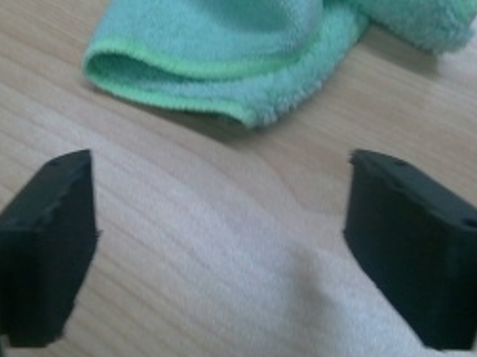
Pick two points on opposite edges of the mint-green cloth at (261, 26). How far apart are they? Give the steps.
True size ≈ 13.7 cm
Edge pixels: (99, 26), (468, 26)
Size in pixels = 468 - 99 = 369 px
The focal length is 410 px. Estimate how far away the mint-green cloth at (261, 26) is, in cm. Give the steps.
Distance from the camera = focal length * true size / size in pixels = 410 * 13.7 / 369 = 15.2 cm
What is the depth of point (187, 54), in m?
0.161
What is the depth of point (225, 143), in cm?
15.2
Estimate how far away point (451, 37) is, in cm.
15.0
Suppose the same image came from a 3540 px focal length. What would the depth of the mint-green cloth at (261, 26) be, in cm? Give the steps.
Distance from the camera = focal length * true size / size in pixels = 3540 * 13.7 / 369 = 131.4 cm
